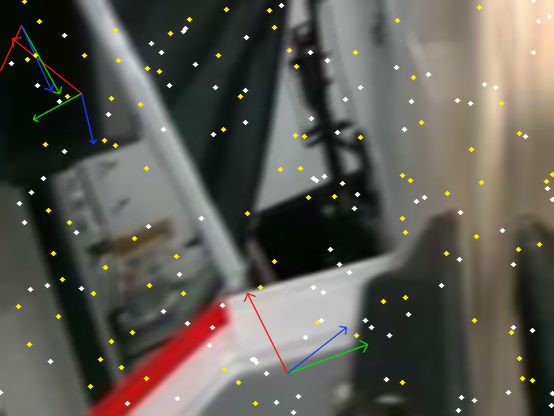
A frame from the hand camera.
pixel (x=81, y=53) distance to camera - 126 cm
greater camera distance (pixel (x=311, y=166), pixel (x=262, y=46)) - pixel (x=311, y=166)
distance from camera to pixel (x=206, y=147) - 120 cm
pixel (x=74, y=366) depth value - 127 cm
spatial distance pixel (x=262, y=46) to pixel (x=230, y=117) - 11 cm
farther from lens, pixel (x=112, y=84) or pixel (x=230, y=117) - pixel (x=112, y=84)
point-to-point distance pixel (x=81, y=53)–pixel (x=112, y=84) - 14 cm
